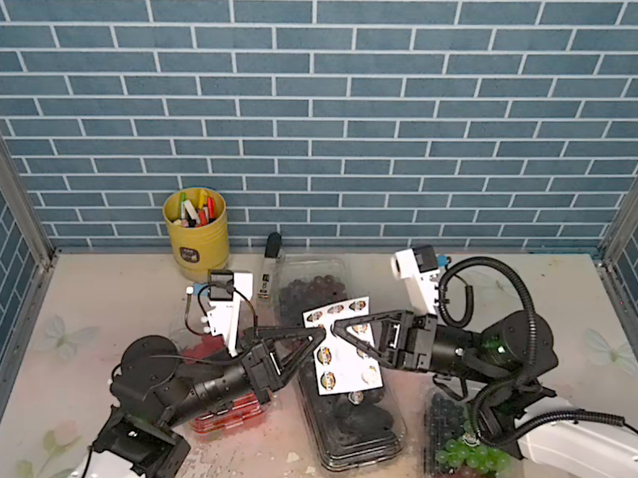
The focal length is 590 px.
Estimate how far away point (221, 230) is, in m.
1.10
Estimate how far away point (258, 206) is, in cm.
118.4
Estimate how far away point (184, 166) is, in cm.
111.4
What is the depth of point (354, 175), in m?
1.14
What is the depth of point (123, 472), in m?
0.57
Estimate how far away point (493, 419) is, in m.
0.66
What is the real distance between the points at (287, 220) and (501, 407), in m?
0.68
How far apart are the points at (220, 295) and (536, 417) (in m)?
0.35
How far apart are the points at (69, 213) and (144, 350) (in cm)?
73.7
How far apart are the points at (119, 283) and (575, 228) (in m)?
0.94
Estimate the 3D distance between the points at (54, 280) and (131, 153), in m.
0.31
